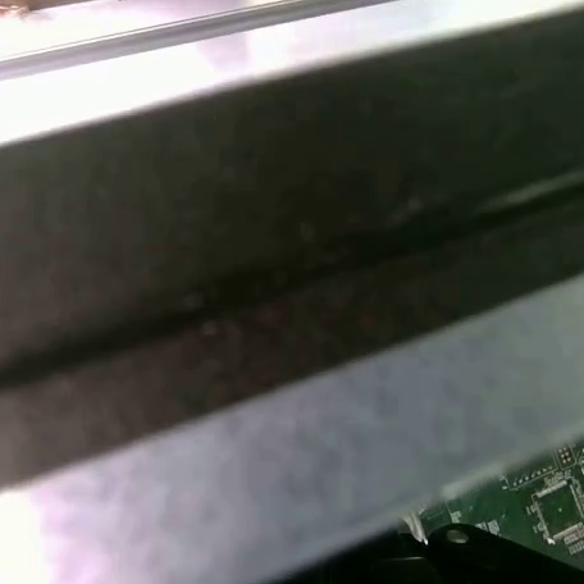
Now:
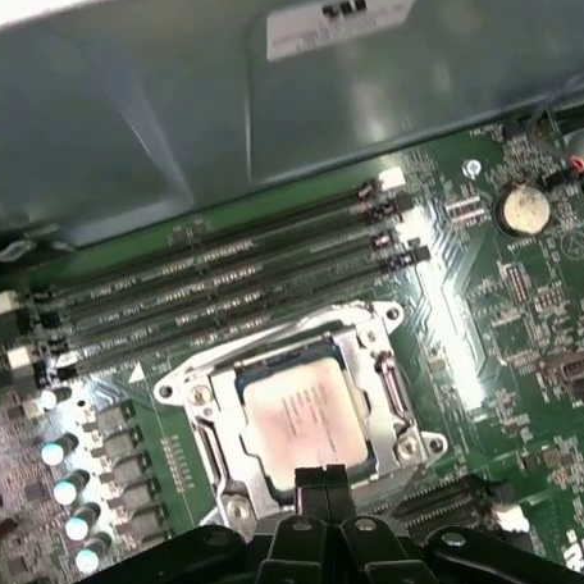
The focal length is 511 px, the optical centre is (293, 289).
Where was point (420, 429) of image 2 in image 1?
out of view
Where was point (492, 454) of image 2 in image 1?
out of view
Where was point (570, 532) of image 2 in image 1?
out of view
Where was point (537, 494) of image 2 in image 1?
out of view
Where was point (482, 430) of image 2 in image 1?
out of view
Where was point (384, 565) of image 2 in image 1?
on the gripper
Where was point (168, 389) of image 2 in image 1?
out of view
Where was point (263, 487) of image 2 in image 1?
out of view
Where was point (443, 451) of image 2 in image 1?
out of view
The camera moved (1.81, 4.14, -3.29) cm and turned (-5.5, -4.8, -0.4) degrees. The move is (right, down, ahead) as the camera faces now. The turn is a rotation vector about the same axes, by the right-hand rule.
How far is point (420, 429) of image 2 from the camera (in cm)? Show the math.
Match in image 1: out of view, so can't triangulate
Depth by eye ≈ 20.4 cm
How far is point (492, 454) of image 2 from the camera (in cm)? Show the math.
Match in image 1: out of view, so can't triangulate
Depth by eye ≈ 20.6 cm
